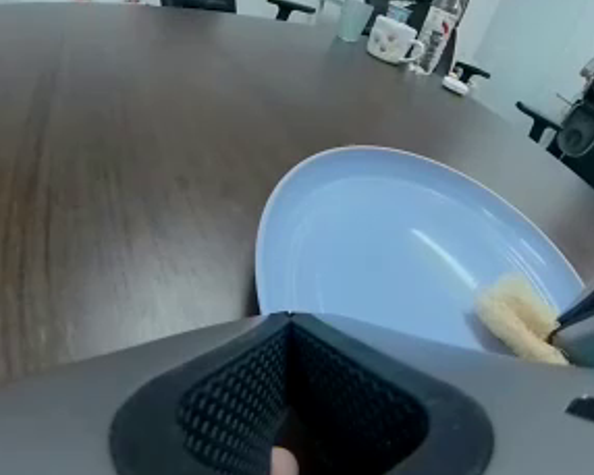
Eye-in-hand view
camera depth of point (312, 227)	204 mm
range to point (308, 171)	209 mm
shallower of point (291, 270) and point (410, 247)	Point (291, 270)
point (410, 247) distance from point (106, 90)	311 mm
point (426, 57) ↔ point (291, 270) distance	750 mm
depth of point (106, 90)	256 mm
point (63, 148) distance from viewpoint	192 mm
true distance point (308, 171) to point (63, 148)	183 mm
